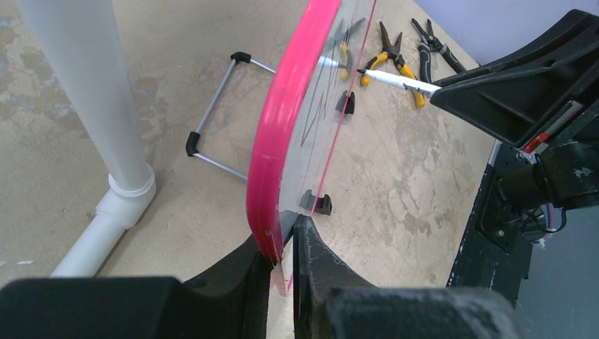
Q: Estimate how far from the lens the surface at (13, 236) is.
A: 0.242 m.
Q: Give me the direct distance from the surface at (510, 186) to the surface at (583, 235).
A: 0.223 m.
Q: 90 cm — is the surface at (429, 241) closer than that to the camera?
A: Yes.
